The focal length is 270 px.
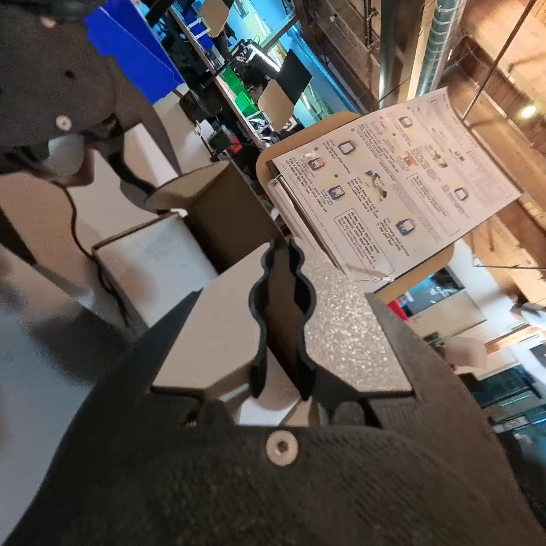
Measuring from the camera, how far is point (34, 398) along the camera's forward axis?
0.542 ft

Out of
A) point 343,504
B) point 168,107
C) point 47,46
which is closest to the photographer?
point 343,504

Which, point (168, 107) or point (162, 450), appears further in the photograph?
point (168, 107)

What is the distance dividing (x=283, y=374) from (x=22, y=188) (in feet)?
0.562

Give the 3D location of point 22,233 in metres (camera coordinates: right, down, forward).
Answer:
(-0.117, -0.019, 0.129)

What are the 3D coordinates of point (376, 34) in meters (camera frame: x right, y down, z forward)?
(1.907, -4.411, 4.678)

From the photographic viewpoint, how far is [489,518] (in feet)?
0.137

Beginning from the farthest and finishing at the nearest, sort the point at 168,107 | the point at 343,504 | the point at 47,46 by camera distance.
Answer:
1. the point at 168,107
2. the point at 47,46
3. the point at 343,504

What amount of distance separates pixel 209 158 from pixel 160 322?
724 mm

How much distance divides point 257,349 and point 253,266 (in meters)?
0.042

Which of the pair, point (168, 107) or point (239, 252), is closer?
point (239, 252)

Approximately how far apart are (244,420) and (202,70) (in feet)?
9.374

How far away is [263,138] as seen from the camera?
7.273 ft

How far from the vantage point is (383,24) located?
2768 millimetres

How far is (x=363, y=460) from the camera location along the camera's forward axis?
4.9cm

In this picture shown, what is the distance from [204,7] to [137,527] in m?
3.291

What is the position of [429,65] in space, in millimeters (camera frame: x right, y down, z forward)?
(1844, -2447, 2970)

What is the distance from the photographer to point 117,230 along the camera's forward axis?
29.3cm

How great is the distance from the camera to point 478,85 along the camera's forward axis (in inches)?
141.17

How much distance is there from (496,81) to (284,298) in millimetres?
4971

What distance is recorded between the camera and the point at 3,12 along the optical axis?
10.8 centimetres

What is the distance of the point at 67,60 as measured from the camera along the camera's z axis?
0.125 metres
